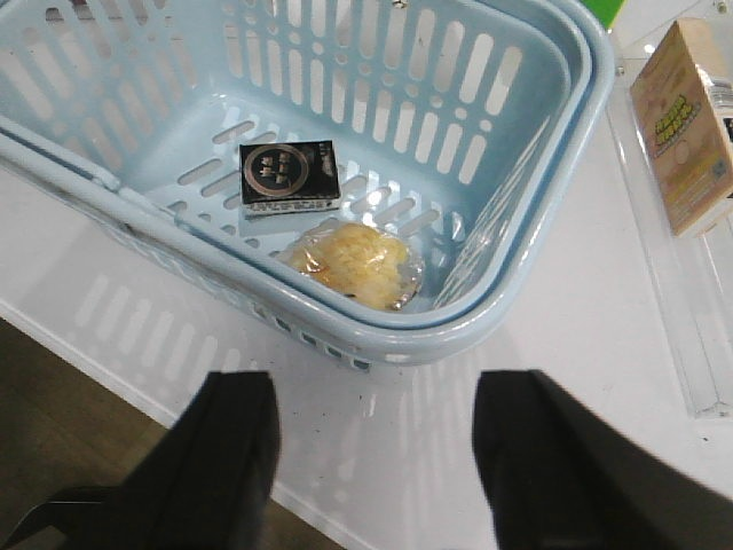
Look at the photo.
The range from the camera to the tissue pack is 16.9 inches.
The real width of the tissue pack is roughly 2.9 inches.
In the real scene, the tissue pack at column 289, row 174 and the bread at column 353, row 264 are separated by 4.1 inches, point to point.
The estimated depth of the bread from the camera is 14.5 inches.
